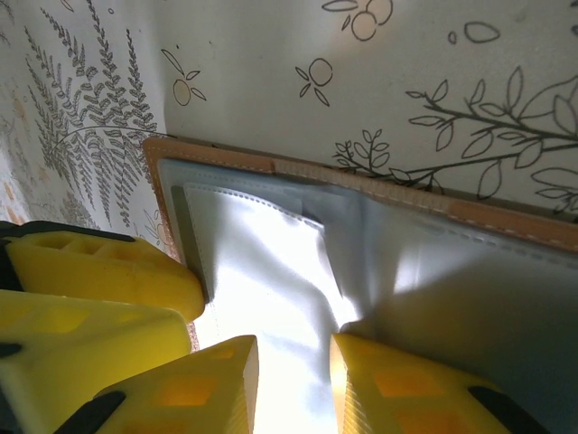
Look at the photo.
How far away does the surface at (125, 269) sit from the point where this was shot?
A: 45.4 cm
B: 22.8 cm
C: 11.4 cm
D: 5.7 cm
C
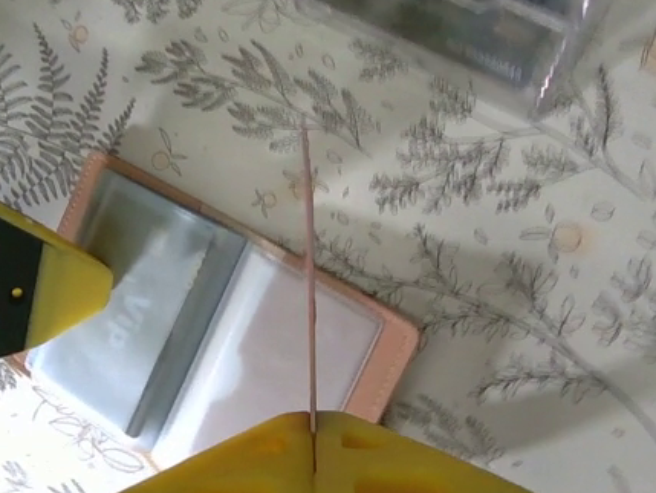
How far away does the surface at (294, 63) sit from the point where this was shot?
A: 32.8 cm
B: 23.1 cm
C: 66.2 cm
D: 46.6 cm
B
